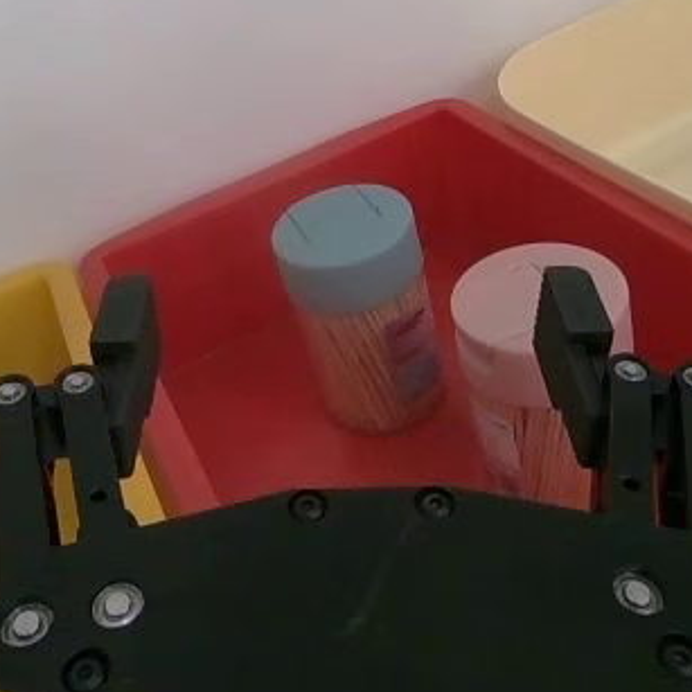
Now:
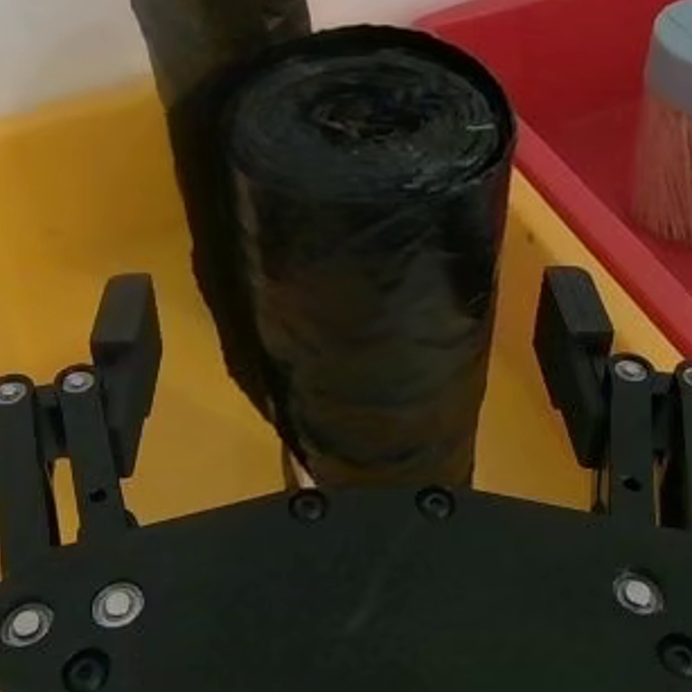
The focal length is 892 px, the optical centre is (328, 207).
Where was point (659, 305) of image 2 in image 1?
hidden
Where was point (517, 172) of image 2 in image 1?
hidden
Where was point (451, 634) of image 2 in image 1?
on the gripper
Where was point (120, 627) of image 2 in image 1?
on the gripper
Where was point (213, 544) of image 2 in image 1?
on the gripper
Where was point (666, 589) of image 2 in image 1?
on the gripper
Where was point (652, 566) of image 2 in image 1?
on the gripper
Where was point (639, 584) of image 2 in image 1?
on the gripper
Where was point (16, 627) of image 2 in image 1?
on the gripper
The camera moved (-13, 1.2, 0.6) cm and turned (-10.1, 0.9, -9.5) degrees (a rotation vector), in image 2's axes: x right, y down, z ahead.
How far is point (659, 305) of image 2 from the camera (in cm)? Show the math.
Same point in image 1: hidden, so can't triangulate
Estimated depth ≈ 22.2 cm
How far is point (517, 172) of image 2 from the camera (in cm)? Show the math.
Same point in image 1: hidden, so can't triangulate
Estimated depth ≈ 26.9 cm
